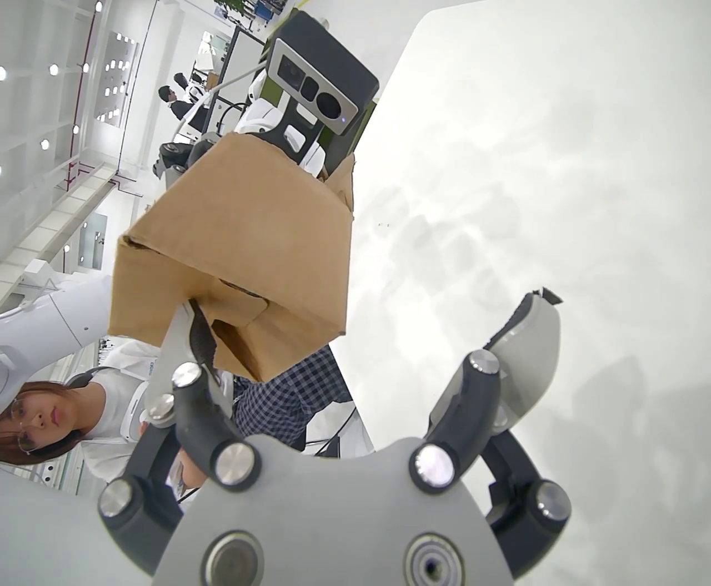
### Estimate depth: the surface at [138, 151].
199.5 in

### Find the depth of the surface at [339, 228].
5.8 in

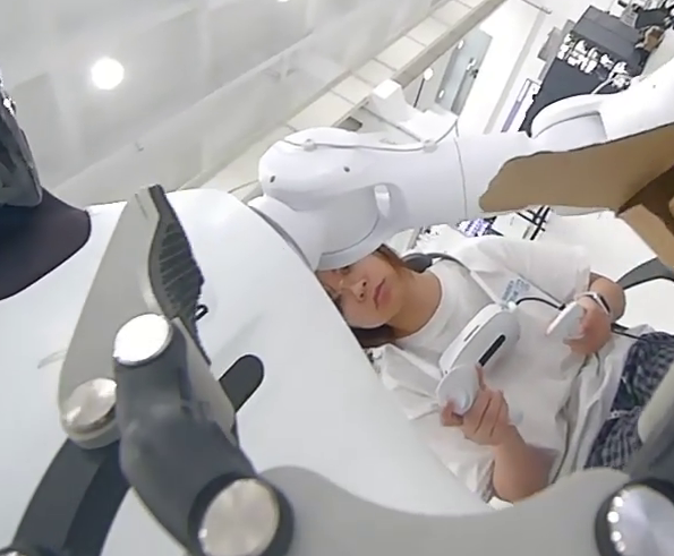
### Estimate depth: the surface at [358, 532].
2.6 in

### Find the depth of the surface at [165, 53].
179.1 in

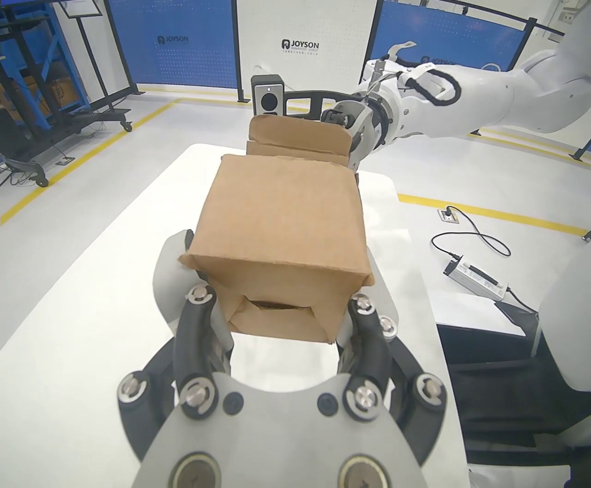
### Estimate depth: the surface at [400, 155].
81.5 in

### Find the depth of the surface at [368, 275].
3.5 in

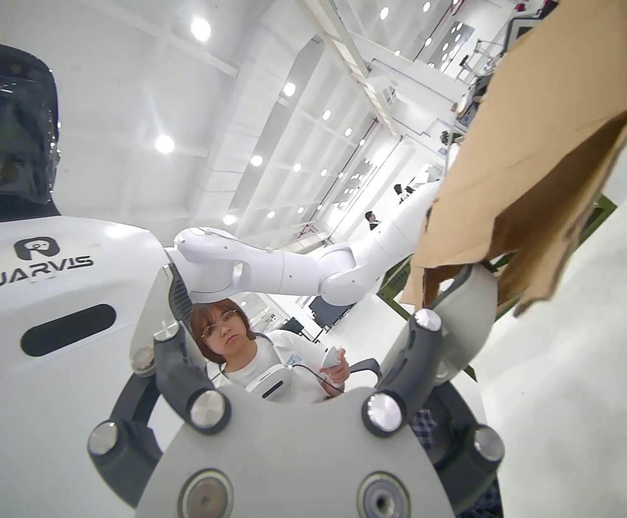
### Estimate depth: the surface at [229, 96].
148.5 in

### Find the depth of the surface at [78, 98].
99.5 in

